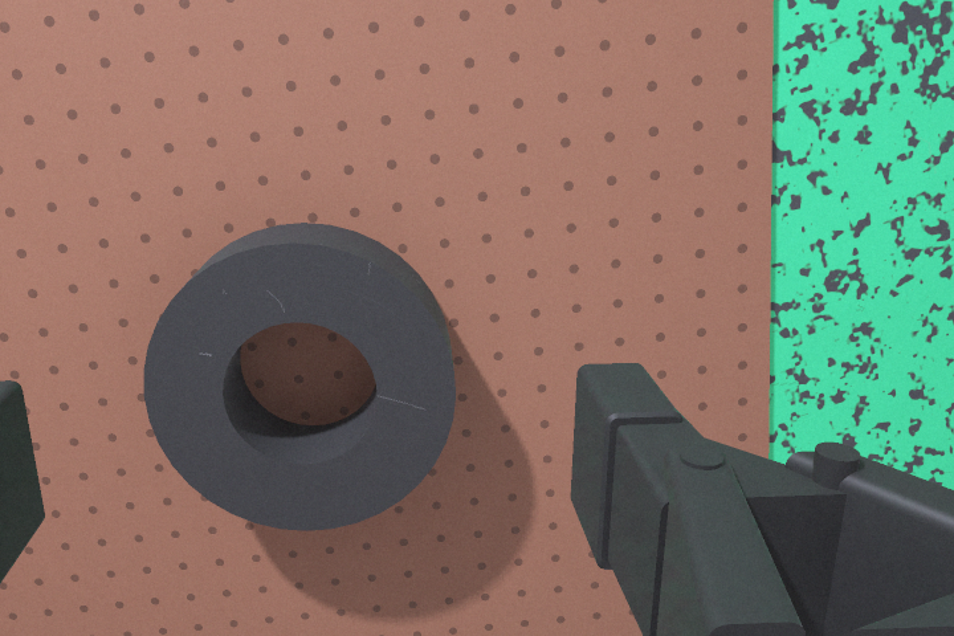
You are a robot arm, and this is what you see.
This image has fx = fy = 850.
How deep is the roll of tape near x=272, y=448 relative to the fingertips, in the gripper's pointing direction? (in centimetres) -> about 5.3 centimetres
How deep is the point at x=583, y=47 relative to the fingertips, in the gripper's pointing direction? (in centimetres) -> about 6.6 centimetres
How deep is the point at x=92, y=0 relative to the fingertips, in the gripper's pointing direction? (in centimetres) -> about 7.0 centimetres
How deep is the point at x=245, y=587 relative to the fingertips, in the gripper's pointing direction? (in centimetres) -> about 6.8 centimetres
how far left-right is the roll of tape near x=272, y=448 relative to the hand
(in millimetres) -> 13 millimetres to the left
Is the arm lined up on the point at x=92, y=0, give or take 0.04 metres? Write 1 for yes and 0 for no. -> 0
